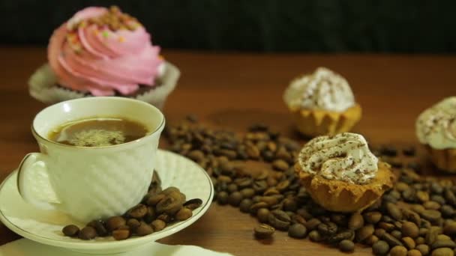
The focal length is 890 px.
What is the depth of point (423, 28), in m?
0.837
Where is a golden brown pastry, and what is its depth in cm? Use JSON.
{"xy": [343, 172], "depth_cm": 49.5}
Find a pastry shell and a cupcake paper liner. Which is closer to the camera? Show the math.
Pastry shell: pixel (346, 190), depth ≈ 48.8 cm
Cupcake paper liner: pixel (60, 94), depth ≈ 59.9 cm
Compare the depths: 48.8 < 59.9
Closer: pastry shell
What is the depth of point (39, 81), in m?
0.630
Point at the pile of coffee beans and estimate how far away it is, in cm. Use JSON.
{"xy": [142, 215], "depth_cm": 46.6}
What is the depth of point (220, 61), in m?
0.763
